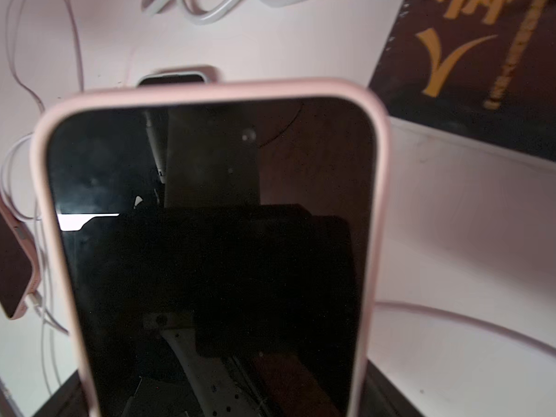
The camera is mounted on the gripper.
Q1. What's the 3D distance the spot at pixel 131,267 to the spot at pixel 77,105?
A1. around 35 millimeters

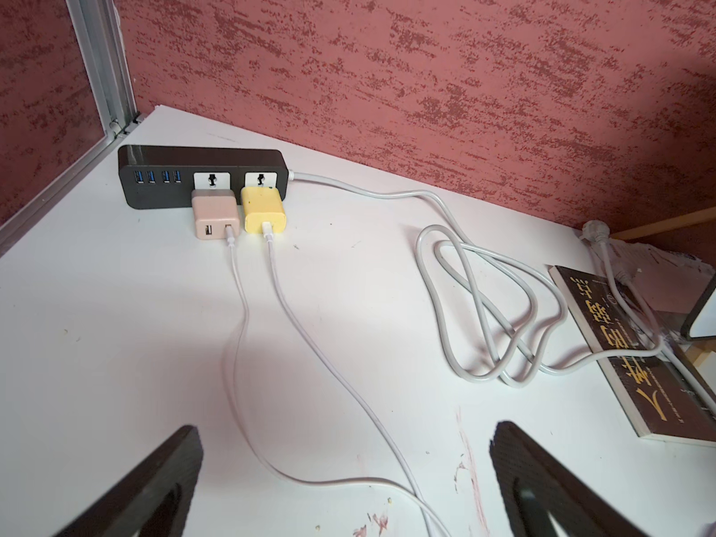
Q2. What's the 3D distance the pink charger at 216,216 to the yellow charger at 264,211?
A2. around 46 millimeters

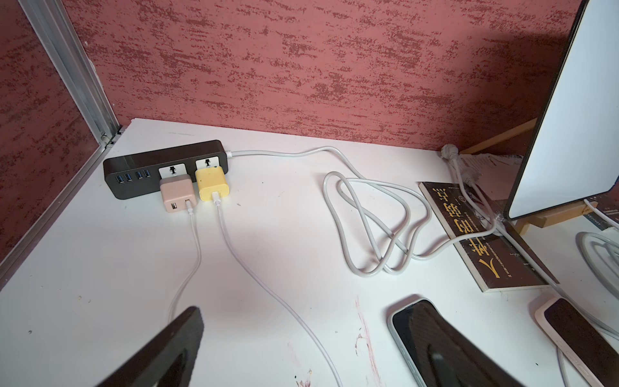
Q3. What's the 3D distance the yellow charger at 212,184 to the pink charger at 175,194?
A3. around 49 millimeters

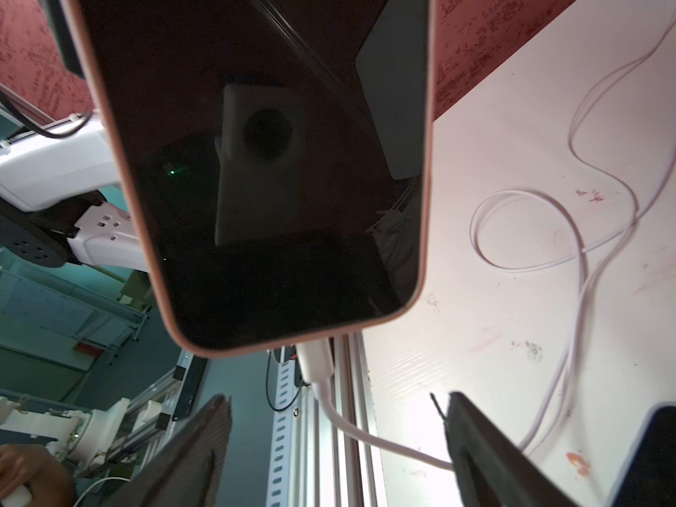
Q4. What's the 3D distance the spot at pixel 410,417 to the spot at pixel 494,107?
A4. around 414 millimeters

